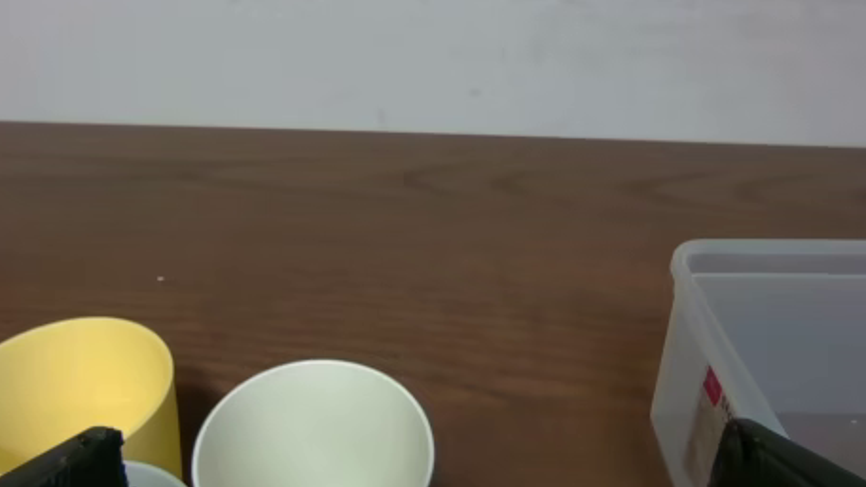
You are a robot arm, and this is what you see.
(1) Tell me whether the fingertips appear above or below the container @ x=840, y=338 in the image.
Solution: Below.
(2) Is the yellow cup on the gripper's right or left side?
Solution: Left.
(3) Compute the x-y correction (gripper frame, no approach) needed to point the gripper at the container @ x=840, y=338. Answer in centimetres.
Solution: Right: 21 cm, down: 10 cm.
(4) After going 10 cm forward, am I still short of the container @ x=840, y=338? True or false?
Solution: True.
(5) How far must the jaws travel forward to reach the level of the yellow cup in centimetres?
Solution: Approx. 13 cm.
